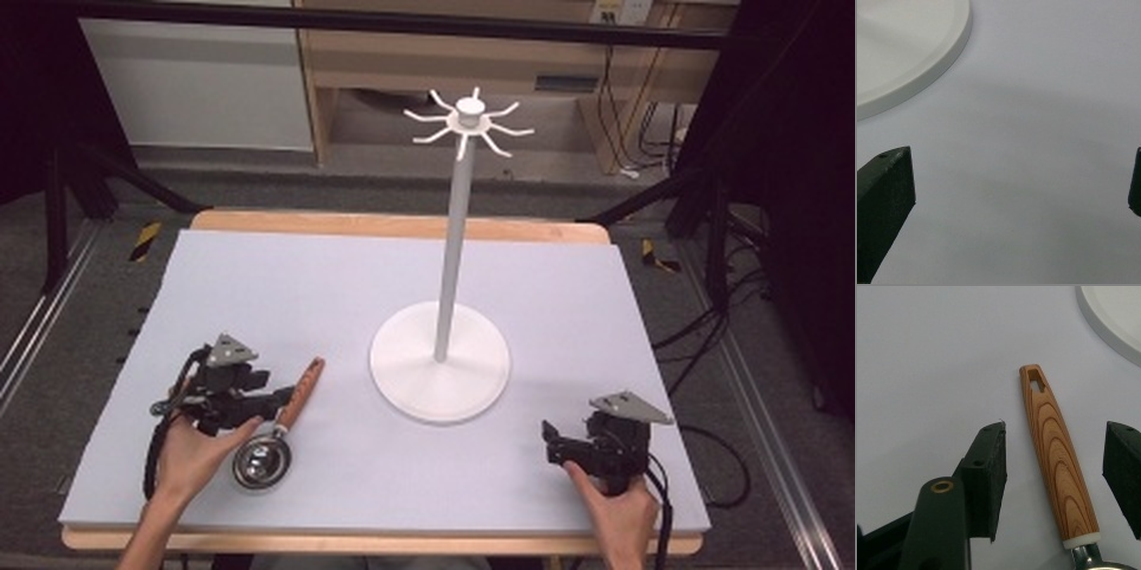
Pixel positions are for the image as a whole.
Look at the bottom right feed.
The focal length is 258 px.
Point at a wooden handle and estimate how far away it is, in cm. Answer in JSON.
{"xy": [1055, 464], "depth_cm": 14.2}
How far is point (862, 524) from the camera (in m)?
0.14
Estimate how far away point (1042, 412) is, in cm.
15.9
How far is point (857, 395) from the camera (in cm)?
17.3
